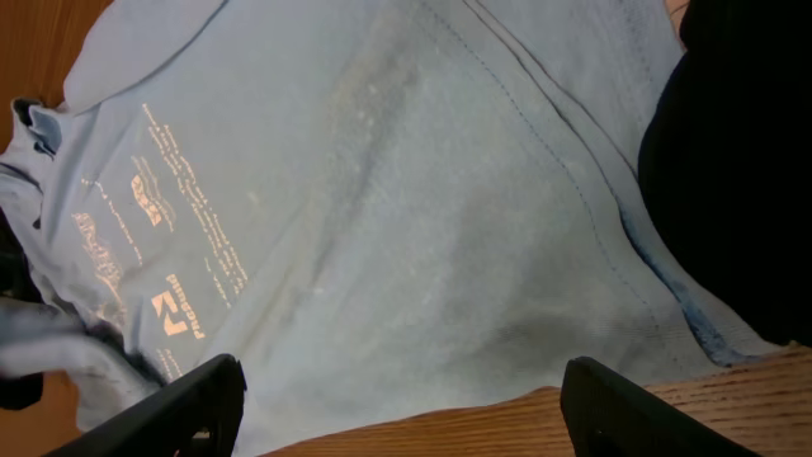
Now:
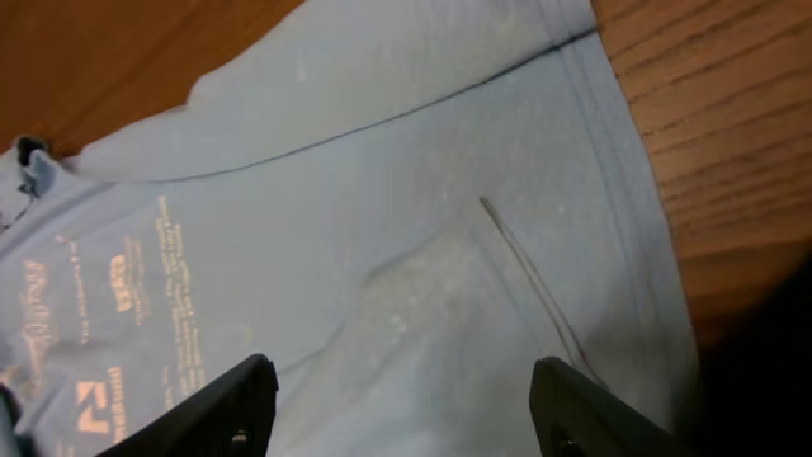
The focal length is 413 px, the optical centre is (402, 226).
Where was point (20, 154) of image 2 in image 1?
[20, 114]
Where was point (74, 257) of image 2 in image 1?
[104, 194]
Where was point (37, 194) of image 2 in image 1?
[53, 150]
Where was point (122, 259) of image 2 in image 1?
[138, 178]
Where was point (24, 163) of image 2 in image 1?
[28, 122]
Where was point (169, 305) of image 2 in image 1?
[187, 202]
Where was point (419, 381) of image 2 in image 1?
[407, 177]
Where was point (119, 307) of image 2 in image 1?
[153, 222]
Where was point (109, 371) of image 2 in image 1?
[168, 279]
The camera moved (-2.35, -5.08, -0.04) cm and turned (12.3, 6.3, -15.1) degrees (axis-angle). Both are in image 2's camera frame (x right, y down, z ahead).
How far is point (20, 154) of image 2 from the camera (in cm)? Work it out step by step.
Same point in image 1: (20, 114)
Lens distortion: small
Without the rotation = (20, 114) rotated by (-12.3, -6.3, 15.1) degrees = (-10, 93)
Disparity in y = 93 - 154 = -61 px
Pixels from centre = 93 - 226 = -133 px
Depth = (focal length · move down - pixels from centre · move ahead) / disparity = (413 · (-5.08) - (-133) · (-0.04)) / (-61) = (-2098.04 - 5.32) / (-61) = -2103.36 / (-61) = 34.5 cm
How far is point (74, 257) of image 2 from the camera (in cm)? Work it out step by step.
Same point in image 1: (104, 194)
Lens distortion: small
Without the rotation = (104, 194) rotated by (-12.3, -6.3, 15.1) degrees = (43, 194)
Disparity in y = 194 - 257 = -63 px
Pixels from centre = 194 - 226 = -32 px
Depth = (focal length · move down - pixels from centre · move ahead) / disparity = (413 · (-5.08) - (-32) · (-0.04)) / (-63) = (-2098.04 - 1.28) / (-63) = -2099.32 / (-63) = 33.3 cm
